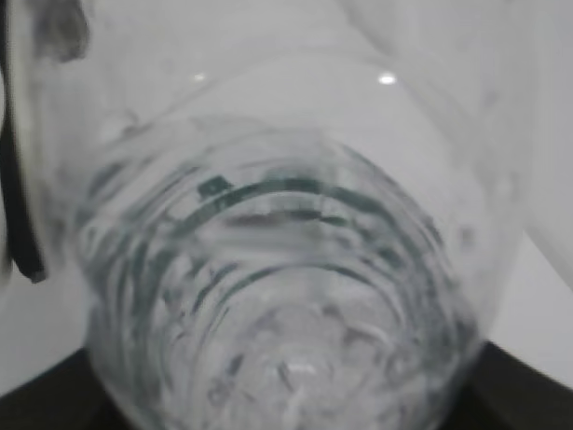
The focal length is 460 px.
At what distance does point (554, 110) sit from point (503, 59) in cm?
6.4

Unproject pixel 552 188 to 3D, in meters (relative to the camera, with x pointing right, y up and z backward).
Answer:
(0.246, 0.024, -0.426)

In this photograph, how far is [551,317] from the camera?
16.47 inches

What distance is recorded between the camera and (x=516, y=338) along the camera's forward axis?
1.263ft

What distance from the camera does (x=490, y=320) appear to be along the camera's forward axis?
384 mm

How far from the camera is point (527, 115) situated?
0.418m

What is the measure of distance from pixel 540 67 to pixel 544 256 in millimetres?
179

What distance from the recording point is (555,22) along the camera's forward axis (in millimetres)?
388

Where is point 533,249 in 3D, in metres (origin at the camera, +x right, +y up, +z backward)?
(0.243, -0.034, -0.455)

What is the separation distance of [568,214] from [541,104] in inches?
4.06

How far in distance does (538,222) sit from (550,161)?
6.0 cm

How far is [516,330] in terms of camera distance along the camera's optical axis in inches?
15.35

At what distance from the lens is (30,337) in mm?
238

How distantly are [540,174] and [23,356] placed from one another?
433 mm

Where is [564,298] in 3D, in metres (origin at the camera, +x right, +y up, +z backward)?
(0.263, -0.078, -0.441)

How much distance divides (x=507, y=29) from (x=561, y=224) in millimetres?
185

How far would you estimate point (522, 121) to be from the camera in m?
0.418

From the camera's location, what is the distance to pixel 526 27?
40.4 cm
